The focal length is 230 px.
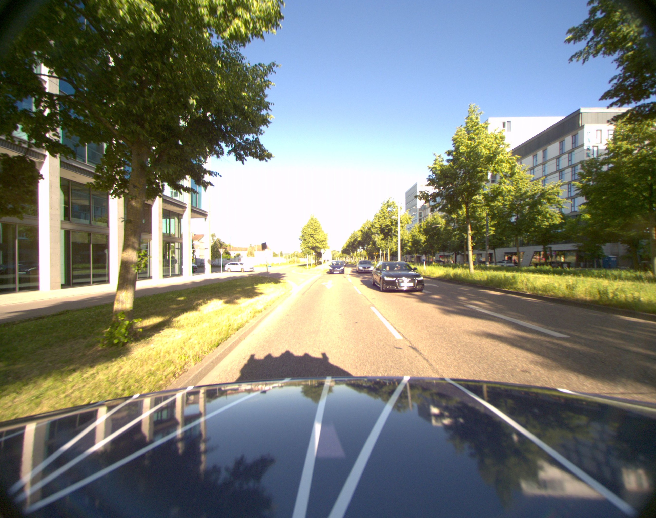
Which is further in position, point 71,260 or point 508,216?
point 508,216

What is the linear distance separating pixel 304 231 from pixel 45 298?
3425 centimetres

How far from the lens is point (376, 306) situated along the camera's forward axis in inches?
329

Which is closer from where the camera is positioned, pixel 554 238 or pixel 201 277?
pixel 201 277

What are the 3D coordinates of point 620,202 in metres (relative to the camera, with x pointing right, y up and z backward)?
(18.62, 3.78, -14.72)

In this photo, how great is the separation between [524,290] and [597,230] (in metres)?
30.1

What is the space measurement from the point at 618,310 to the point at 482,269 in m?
24.1

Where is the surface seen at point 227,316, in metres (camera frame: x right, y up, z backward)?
(-2.90, -1.55, -6.56)

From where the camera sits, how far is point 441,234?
41.6 m

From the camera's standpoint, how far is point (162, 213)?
19.8 meters

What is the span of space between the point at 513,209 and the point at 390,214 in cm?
1488

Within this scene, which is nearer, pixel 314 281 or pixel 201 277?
pixel 314 281

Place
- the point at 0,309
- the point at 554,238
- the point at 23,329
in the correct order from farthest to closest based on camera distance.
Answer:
the point at 554,238 → the point at 0,309 → the point at 23,329

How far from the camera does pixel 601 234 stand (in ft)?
82.6

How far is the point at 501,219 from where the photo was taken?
25057 millimetres

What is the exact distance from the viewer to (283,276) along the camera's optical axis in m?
23.1

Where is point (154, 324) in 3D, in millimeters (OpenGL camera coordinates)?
(-4552, -1628, -5999)

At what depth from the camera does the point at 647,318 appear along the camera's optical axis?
5512 mm

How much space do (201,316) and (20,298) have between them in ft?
33.7

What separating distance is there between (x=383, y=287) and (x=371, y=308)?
10.5 ft

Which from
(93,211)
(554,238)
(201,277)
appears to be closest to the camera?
(93,211)

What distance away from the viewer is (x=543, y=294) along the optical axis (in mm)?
8423

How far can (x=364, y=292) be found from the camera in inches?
462
